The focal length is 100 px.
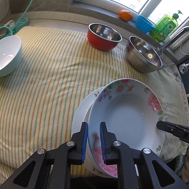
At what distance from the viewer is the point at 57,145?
0.158 meters

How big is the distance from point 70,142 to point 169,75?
0.561 metres

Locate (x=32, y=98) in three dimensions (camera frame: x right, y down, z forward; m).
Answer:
(-0.128, 0.007, 0.175)

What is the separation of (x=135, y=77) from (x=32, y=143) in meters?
0.322

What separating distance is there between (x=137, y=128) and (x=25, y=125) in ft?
0.734

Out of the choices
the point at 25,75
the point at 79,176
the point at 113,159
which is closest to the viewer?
the point at 113,159

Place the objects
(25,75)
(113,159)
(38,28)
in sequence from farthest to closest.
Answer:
(38,28), (25,75), (113,159)

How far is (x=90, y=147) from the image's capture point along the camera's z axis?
10.8 cm

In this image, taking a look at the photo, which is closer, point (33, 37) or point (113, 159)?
point (113, 159)

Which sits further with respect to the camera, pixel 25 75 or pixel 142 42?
pixel 142 42

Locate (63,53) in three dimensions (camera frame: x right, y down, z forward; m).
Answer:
(-0.082, -0.109, 0.236)

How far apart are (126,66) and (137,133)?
20.2cm

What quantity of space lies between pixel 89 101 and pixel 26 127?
0.138 metres

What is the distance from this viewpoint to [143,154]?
59 millimetres

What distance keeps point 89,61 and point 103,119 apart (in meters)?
0.162

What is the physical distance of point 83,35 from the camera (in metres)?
0.298

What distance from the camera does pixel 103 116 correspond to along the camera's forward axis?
15.0 centimetres

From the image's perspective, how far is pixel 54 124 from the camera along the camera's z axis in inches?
6.74

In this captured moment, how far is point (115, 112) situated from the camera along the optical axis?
16.5 cm

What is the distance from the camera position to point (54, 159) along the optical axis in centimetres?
5.4

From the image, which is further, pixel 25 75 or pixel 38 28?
pixel 38 28

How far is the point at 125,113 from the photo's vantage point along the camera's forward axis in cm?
17.2

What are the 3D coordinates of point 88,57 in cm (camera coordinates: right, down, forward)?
(-1.8, -10.2, 25.5)
